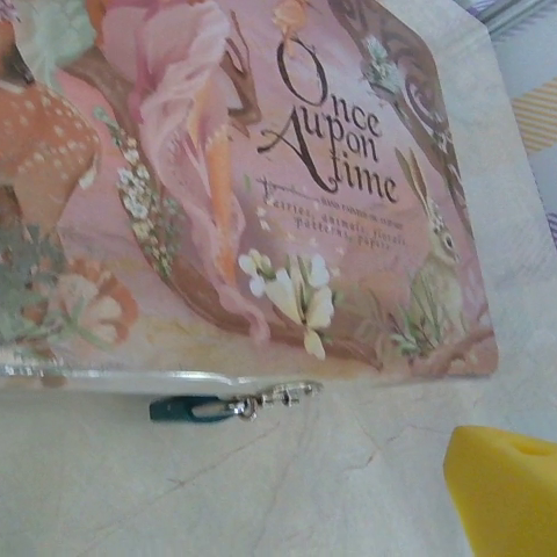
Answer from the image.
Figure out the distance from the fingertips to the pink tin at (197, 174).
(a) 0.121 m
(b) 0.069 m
(b) 0.069 m

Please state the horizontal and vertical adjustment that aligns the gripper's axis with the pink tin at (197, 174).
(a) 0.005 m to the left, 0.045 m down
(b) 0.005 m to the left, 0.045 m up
(b) 0.005 m to the left, 0.045 m up

